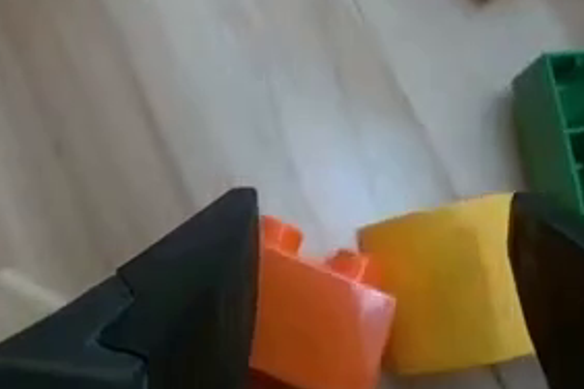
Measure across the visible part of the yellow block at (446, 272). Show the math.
Physical size ≈ 2.9 cm
Edge pixels: (432, 211), (470, 367)
Apparent size = √((470 - 432)² + (367 - 211)²) = 161 px
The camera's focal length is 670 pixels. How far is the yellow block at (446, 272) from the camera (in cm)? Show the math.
Distance from the camera = focal length × physical size / apparent size = 670 × 2.9 / 161 = 12.1 cm
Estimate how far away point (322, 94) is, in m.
0.154
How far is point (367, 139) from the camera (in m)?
0.152
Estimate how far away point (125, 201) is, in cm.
14.3
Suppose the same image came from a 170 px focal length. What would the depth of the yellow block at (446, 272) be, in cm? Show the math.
Distance from the camera = focal length × physical size / apparent size = 170 × 2.9 / 161 = 3.1 cm
